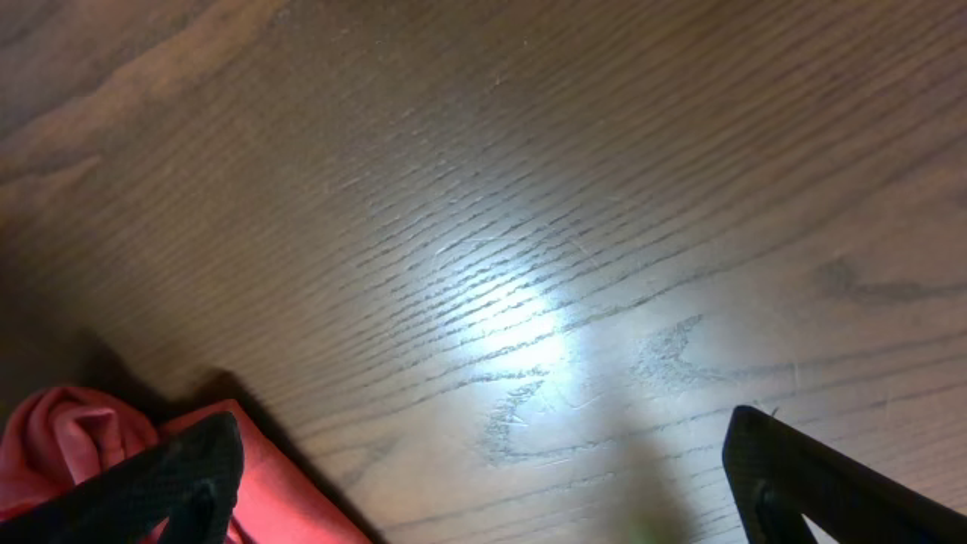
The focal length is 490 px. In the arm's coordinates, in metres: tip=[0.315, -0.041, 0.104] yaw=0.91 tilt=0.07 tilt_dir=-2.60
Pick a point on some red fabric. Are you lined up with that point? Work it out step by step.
Red fabric: pixel (76, 431)
Where the gripper would land: (498, 242)
Gap right in the picture ~ -0.196 m
Gap up in the picture ~ -0.092 m
Picture right, in the arm's axes = (cos(yaw), sin(yaw)) = (cos(0.91), sin(0.91)) = (0.614, 0.790)
Picture up, in the arm's axes = (-sin(yaw), cos(yaw)) = (-0.790, 0.614)
Move = gap right * picture right + gap up * picture up = -0.196 * (0.614, 0.790) + (-0.092) * (-0.790, 0.614) = (-0.048, -0.211) m
Target = tip + move = (0.315, -0.041) + (-0.048, -0.211) = (0.267, -0.252) m
Distance to move = sqrt((-0.048)**2 + (-0.211)**2) = 0.216 m
Lined up (within 0.02 m)? 0.216 >= 0.02, so no
